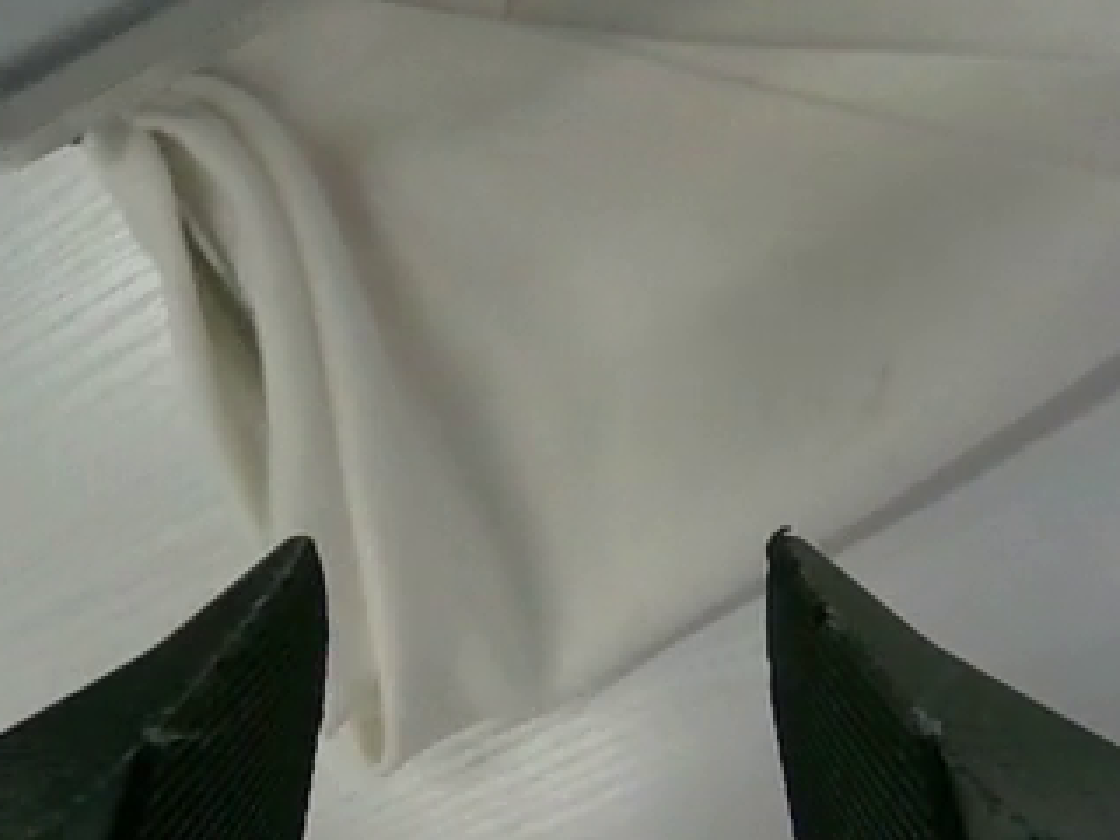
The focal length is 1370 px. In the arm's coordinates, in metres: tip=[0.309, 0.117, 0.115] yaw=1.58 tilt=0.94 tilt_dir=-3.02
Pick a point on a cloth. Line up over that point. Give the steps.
Cloth: pixel (887, 12)
Going straight down, the gripper lands at: (629, 553)
Error right in the image ≈ 0.048 m
Error up in the image ≈ 0.099 m
Image right, in the arm's axes = (cos(yaw), sin(yaw)) = (cos(1.58), sin(1.58)) = (-0.009, 1.000)
Image up, in the arm's axes = (-sin(yaw), cos(yaw)) = (-1.000, -0.009)
Move = error right × image right + error up × image up = 0.048 × (-0.009, 1.000) + 0.099 × (-1.000, -0.009) = (-0.099, 0.047) m
Goal = tip + move = (0.309, 0.117) + (-0.099, 0.047) = (0.210, 0.164) m
Length of the move = √((-0.099)² + 0.047²) = 0.110 m
Lined up to begin with (within 0.02 m)? 0.110 ≥ 0.02, so no
